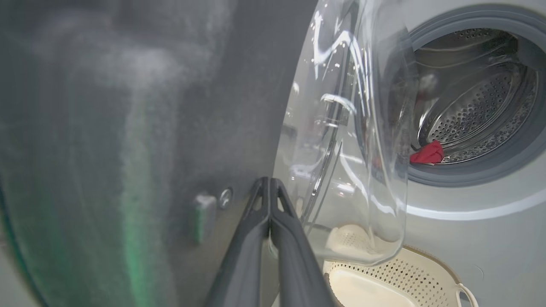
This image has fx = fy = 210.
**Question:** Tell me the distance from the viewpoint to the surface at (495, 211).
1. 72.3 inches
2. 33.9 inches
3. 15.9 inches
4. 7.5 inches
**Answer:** 3

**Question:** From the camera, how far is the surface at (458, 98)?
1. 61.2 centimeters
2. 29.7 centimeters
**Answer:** 1

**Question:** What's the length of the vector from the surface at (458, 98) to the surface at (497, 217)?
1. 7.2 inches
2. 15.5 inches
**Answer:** 2

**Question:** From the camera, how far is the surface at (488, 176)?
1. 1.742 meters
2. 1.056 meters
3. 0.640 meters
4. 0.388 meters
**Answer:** 4

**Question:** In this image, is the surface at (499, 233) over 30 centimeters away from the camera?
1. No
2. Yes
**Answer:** 2

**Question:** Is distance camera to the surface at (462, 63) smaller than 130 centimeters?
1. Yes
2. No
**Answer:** 1

